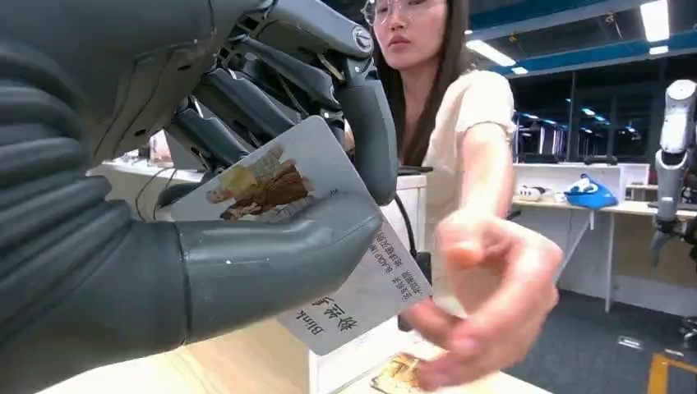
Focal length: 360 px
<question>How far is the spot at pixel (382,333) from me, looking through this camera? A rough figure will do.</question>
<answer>It's about 20 in away.</answer>
